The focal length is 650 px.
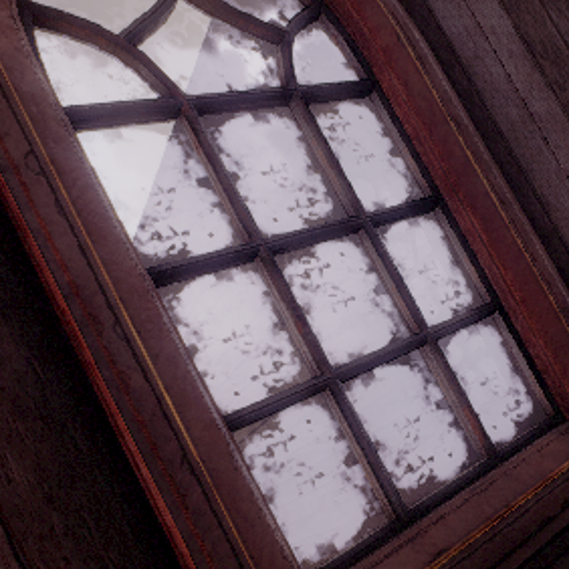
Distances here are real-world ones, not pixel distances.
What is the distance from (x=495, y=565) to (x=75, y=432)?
0.84m

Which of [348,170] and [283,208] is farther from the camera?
[283,208]

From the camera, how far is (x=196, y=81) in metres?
4.85

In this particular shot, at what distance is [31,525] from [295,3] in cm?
158

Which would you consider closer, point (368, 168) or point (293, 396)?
point (293, 396)

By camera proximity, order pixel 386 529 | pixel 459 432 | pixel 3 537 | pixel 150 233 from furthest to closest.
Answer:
pixel 150 233
pixel 459 432
pixel 386 529
pixel 3 537

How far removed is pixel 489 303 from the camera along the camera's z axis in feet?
5.45

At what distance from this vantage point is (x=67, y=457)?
1.13 metres

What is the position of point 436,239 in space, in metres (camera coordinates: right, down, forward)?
(0.44, -0.12, 1.82)

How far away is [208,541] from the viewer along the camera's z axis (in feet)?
3.47

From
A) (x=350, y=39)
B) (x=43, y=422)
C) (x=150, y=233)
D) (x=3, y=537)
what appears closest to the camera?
(x=3, y=537)

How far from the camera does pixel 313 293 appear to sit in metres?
5.30

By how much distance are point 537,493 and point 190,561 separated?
0.77m

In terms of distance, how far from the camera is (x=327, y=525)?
6.21 m

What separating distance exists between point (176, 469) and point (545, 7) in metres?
2.23

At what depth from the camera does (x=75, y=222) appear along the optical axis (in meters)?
1.25

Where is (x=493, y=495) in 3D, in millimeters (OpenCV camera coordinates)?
(457, 464, 1316)

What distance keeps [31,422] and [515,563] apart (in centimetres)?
96

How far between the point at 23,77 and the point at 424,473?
4092mm

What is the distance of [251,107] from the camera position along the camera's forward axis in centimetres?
169

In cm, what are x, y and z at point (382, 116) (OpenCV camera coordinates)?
(29, -46, 186)

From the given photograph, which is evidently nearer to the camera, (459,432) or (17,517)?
(17,517)

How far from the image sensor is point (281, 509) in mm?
7038
